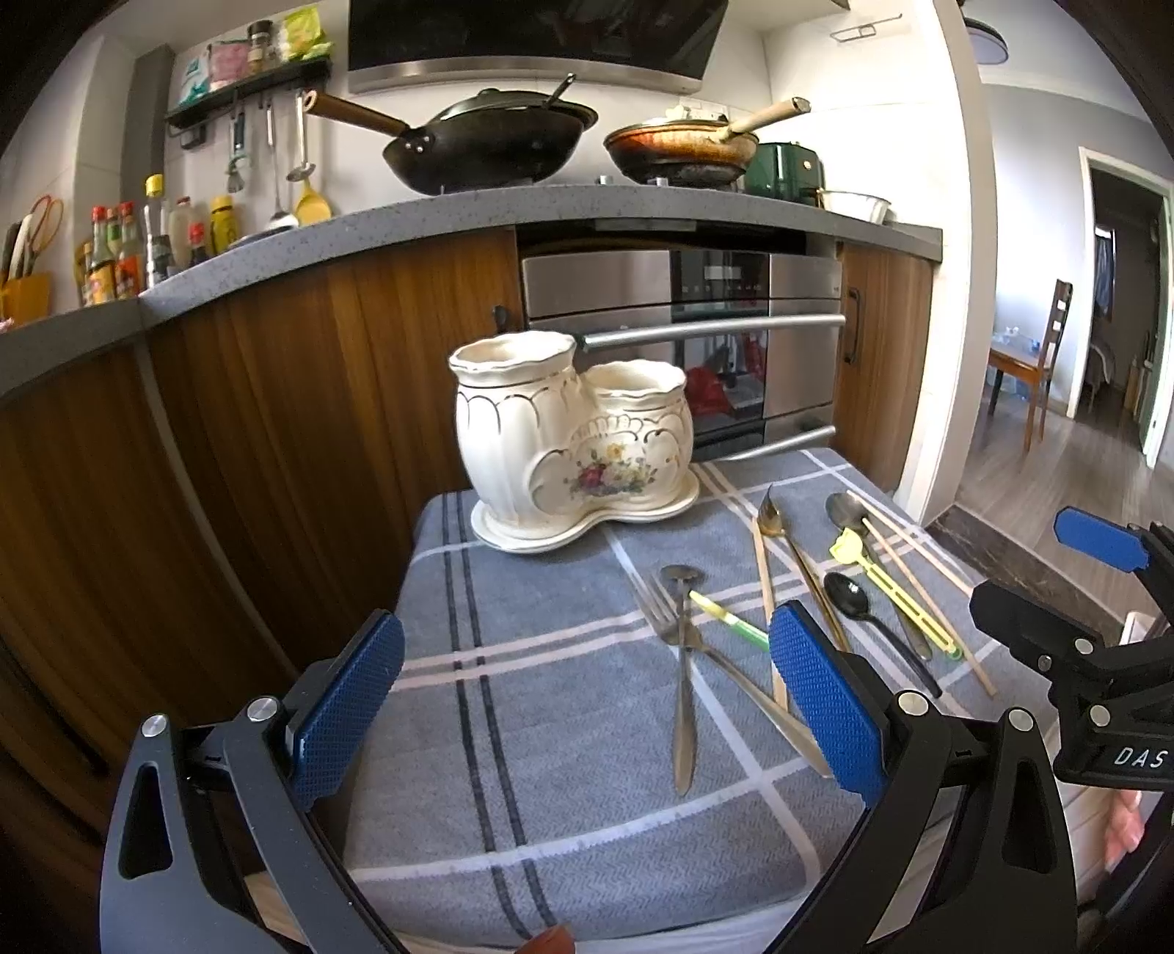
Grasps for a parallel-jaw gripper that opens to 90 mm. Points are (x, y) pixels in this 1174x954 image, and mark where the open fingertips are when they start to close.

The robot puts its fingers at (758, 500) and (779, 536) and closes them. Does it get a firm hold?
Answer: Yes

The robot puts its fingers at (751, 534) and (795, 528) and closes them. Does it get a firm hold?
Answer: No

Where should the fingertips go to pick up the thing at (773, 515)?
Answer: [[737, 525], [792, 511]]

